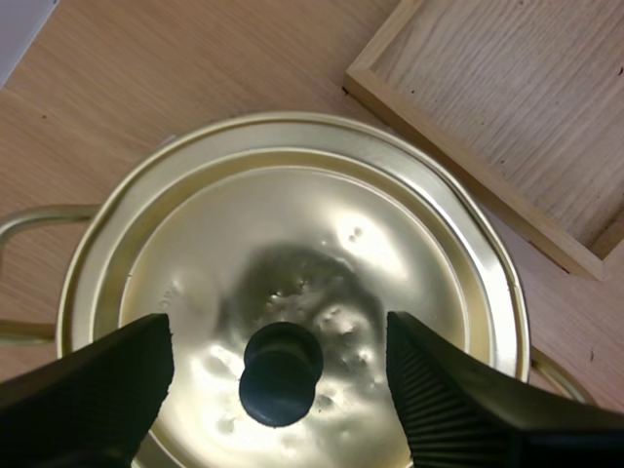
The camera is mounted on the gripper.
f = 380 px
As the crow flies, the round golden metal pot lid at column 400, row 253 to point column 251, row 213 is 5.6 centimetres.
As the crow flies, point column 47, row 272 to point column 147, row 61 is 13.2 centimetres.
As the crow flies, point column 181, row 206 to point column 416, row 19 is 14.7 centimetres.
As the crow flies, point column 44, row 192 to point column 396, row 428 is 21.8 centimetres.
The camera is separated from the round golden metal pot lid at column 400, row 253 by 13.7 centimetres.
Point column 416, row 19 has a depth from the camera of 18.8 centimetres.
